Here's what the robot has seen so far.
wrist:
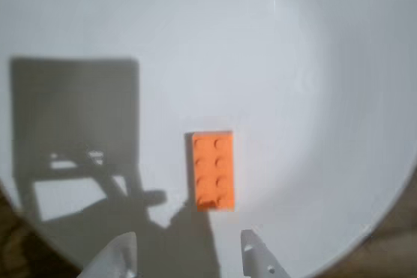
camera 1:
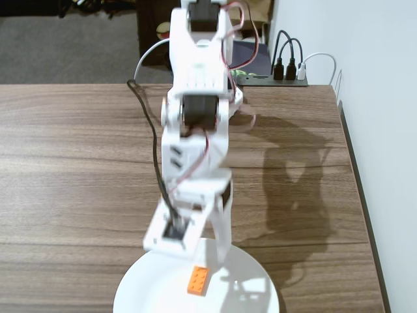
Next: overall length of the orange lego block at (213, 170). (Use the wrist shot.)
3.5 centimeters

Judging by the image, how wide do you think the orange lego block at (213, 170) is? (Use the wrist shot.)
1.8 centimeters

